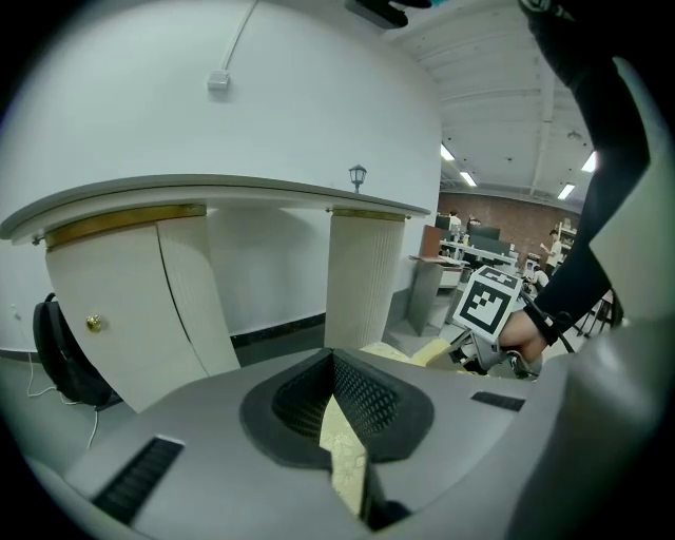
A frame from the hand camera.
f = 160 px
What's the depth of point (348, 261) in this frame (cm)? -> 53.1 centimeters
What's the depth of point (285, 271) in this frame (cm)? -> 81.1 centimeters
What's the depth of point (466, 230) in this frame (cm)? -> 277.0 centimeters
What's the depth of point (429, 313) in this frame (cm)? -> 127.1 centimeters
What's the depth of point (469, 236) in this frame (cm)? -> 261.7 centimeters
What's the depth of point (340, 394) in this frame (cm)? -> 9.1 centimeters
